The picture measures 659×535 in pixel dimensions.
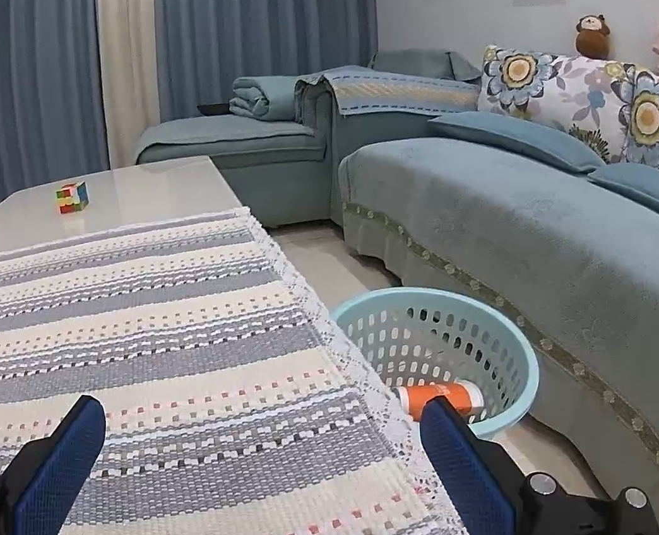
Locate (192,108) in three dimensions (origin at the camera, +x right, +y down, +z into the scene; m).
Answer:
(-0.809, -1.006, 2.163)

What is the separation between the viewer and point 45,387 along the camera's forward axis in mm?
248

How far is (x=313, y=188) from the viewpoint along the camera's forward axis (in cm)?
152.9

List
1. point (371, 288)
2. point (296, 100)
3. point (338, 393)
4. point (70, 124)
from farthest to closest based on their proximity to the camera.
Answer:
1. point (70, 124)
2. point (296, 100)
3. point (371, 288)
4. point (338, 393)

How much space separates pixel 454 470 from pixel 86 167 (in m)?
2.543

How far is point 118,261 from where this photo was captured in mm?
468

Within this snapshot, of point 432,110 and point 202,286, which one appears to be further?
point 432,110

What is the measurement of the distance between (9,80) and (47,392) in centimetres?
244.1

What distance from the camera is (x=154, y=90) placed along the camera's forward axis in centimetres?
203.1

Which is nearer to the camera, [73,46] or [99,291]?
[99,291]

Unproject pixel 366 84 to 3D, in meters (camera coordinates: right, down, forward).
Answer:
(0.149, -0.647, 1.269)

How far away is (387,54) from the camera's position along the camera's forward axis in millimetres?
2226

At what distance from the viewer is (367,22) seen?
92.33 inches

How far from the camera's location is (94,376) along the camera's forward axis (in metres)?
0.268

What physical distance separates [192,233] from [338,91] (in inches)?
35.25

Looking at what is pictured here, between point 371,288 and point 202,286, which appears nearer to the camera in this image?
point 202,286

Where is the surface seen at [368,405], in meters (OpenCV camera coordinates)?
(0.030, 0.097, 0.265)

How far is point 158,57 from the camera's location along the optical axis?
195.3 cm

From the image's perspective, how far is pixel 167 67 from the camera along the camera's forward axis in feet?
6.572

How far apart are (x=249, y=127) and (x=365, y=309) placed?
122.7cm

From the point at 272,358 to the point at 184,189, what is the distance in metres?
0.637

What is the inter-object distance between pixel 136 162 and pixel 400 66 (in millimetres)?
1624

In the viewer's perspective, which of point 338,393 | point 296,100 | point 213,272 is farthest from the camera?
point 296,100
